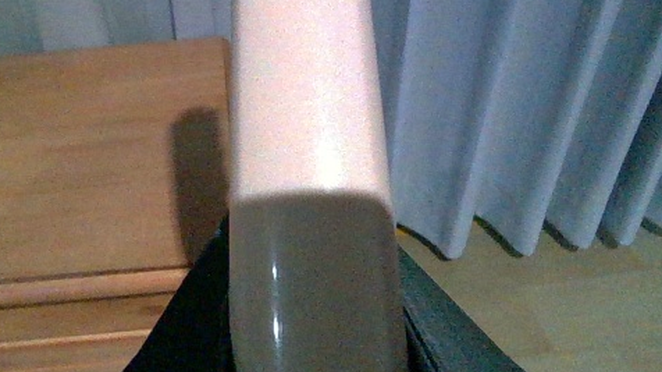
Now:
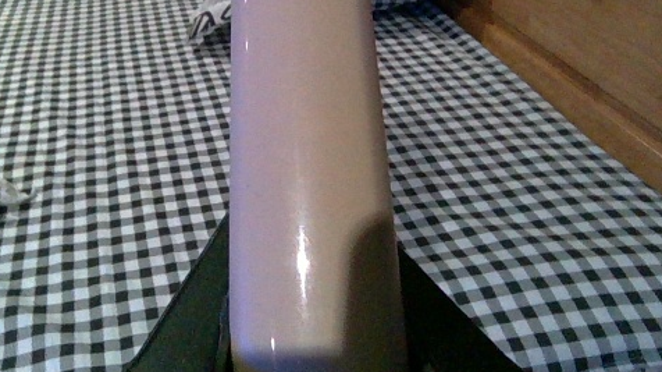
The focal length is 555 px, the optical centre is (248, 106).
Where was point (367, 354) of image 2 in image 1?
on the gripper
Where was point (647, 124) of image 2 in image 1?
out of view
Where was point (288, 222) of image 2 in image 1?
moved
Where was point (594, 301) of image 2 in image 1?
out of view
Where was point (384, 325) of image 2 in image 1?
on the gripper
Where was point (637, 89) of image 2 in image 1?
out of view
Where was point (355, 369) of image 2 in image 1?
on the gripper
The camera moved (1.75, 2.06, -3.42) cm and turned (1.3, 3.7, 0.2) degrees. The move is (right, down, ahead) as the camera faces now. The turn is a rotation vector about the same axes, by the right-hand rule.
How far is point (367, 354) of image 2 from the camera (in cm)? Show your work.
In image 1: it moves with the camera, so can't triangulate
Depth ~ 6.9 cm
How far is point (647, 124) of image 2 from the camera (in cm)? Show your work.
In image 1: out of view, so can't triangulate
Depth ~ 54.3 cm
